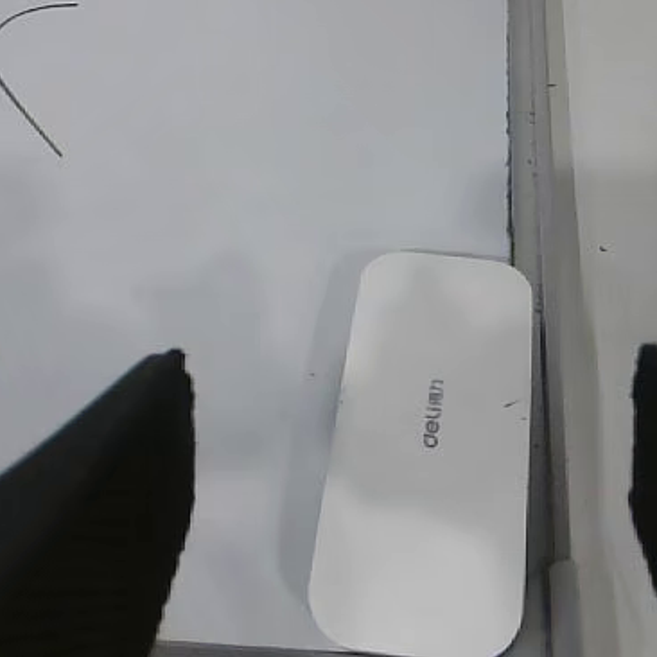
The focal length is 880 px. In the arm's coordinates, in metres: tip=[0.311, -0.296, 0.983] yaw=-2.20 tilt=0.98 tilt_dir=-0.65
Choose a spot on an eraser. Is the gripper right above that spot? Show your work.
Eraser: at (424, 453)
Where the gripper would land: (382, 602)
Gap right in the image ≈ 0.014 m
Gap up in the image ≈ 0.044 m
Image right, in the arm's axes = (cos(yaw), sin(yaw)) = (cos(-2.20), sin(-2.20)) = (-0.589, -0.808)
Image up, in the arm's axes = (-sin(yaw), cos(yaw)) = (0.808, -0.589)
Move = gap right · image right + gap up · image up = 0.014 · (-0.589, -0.808) + 0.044 · (0.808, -0.589) = (0.027, -0.037) m
New position = tip + move = (0.311, -0.296) + (0.027, -0.037) = (0.338, -0.333) m
Length of the move = √(0.027² + (-0.037)²) = 0.046 m
Lined up (within 0.02 m)? 0.046 ≥ 0.02, so no
